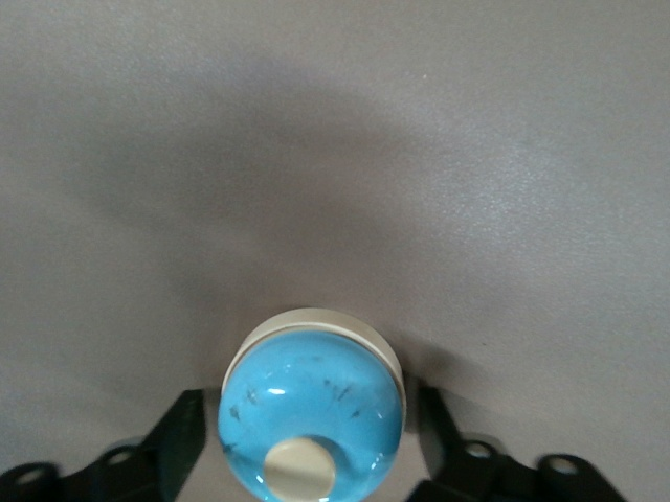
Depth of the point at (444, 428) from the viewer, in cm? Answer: 12.1 centimeters
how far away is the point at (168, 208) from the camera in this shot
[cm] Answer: 13.7 centimeters
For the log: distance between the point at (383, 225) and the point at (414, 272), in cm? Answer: 1.9 centimeters
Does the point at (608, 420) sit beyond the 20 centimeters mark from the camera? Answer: no
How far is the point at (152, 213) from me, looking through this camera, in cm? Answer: 13.7 centimeters
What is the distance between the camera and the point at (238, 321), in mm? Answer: 143 millimeters
